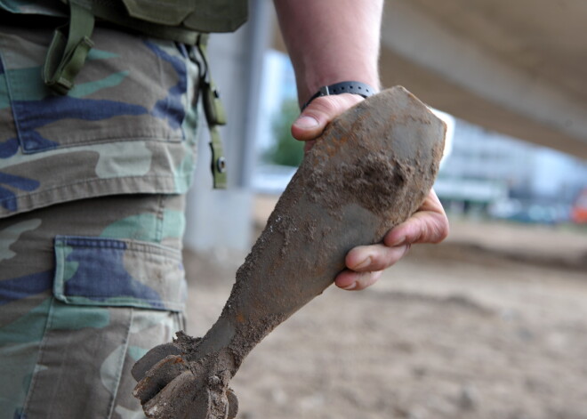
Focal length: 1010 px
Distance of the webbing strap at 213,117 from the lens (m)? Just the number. 1.057
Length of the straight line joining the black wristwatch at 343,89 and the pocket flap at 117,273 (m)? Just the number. 0.267
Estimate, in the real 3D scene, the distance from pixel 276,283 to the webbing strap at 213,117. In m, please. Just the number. 0.263
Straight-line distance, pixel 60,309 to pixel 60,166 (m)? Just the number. 0.129
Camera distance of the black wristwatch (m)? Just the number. 0.923
